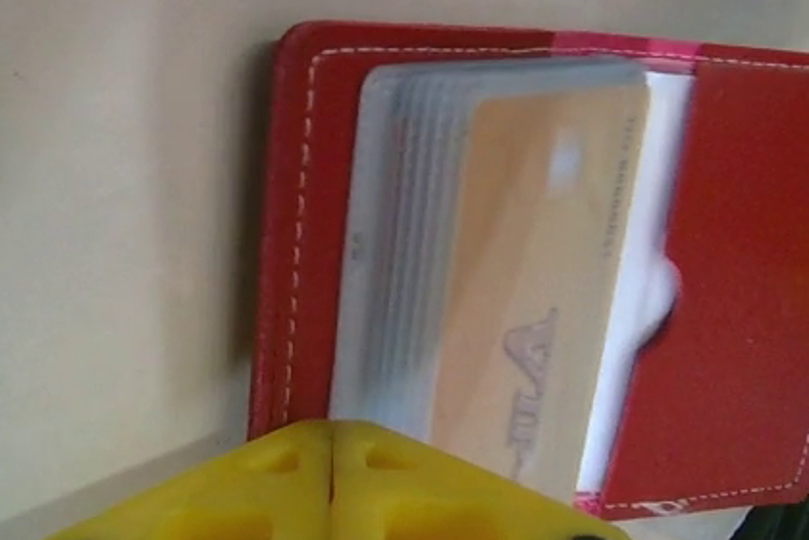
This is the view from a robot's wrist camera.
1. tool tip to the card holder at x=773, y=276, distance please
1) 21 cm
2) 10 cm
2)
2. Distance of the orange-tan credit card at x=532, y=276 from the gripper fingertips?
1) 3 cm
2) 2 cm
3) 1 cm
1)
